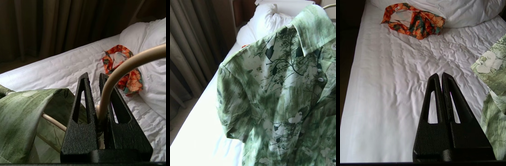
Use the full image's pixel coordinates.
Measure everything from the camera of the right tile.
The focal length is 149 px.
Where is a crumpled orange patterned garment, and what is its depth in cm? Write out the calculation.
Location: (414, 19)
Endpoints: (408, 34), (417, 9)
Apparent size = √((417 − 408)² + (34 − 9)²) = 27 px
True size ≈ 18.9 cm
Distance = focal length × true size / apparent size = 149 × 18.9 / 27 = 104.3 cm
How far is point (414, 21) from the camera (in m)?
0.99
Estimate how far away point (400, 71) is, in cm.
80.4
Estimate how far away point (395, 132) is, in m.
0.58
